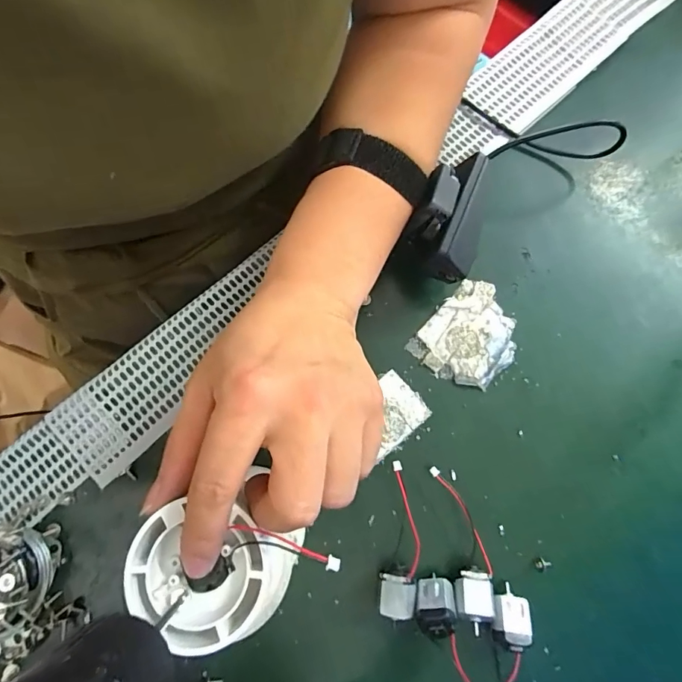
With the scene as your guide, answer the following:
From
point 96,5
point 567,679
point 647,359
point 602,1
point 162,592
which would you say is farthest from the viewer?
point 602,1

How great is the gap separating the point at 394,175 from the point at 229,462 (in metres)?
0.165

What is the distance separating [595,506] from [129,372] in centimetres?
28.3

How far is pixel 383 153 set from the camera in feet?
0.750

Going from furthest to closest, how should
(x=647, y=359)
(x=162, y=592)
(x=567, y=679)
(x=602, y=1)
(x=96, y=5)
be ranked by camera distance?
(x=602, y=1), (x=647, y=359), (x=567, y=679), (x=162, y=592), (x=96, y=5)

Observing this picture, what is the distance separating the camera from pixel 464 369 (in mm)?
268

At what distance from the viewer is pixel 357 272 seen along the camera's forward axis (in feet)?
0.721

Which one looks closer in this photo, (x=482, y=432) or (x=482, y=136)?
(x=482, y=432)

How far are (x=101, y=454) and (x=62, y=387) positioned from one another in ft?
2.327

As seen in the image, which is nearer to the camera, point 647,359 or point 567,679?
point 567,679

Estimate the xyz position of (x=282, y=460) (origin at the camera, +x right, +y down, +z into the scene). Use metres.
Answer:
(-0.021, 0.042, 0.161)

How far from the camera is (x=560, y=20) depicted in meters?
0.323

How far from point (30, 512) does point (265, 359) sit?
0.615 feet

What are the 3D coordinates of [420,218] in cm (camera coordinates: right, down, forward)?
(4.3, -6.8, 23.8)

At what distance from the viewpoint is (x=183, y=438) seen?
0.183 meters

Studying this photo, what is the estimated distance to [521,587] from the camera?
0.246m

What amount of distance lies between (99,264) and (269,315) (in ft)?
0.553

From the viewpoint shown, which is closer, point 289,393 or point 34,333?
point 289,393

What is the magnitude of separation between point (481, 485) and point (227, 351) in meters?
0.169

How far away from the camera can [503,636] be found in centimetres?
22.4

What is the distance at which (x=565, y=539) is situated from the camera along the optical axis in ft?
0.823

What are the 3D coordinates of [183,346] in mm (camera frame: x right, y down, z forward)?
(-97, 3, 271)

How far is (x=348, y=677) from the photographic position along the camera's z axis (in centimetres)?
23.9
